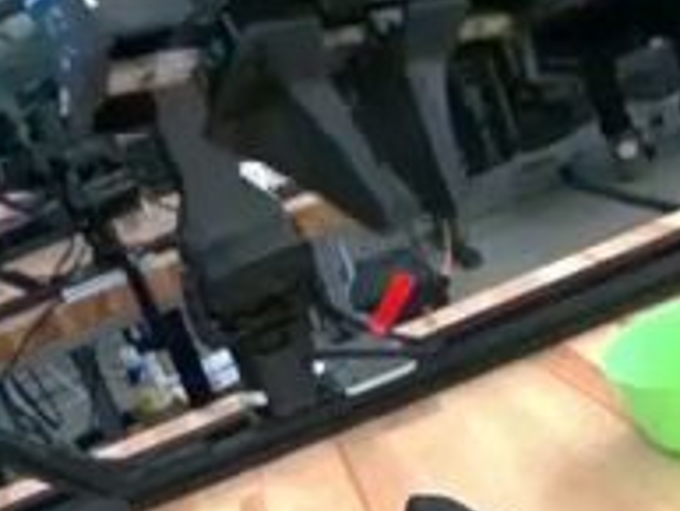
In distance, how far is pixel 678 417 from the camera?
0.56 m

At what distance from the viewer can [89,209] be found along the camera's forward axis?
5.829 feet

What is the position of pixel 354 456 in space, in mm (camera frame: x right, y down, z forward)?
(7, 126, 722)

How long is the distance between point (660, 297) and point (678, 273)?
0.070 feet

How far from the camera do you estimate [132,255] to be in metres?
1.75

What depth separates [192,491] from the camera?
762mm

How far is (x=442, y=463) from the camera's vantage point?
26.13 inches

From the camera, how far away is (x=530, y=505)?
0.58m

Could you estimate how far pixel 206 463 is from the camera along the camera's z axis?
0.76m

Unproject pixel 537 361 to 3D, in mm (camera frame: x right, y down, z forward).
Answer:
(125, 70, 767)

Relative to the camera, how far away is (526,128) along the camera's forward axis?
420.2 cm

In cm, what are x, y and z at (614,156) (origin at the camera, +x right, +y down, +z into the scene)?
(94.4, -33.4, 426.9)

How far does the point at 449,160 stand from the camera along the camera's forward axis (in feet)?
1.33
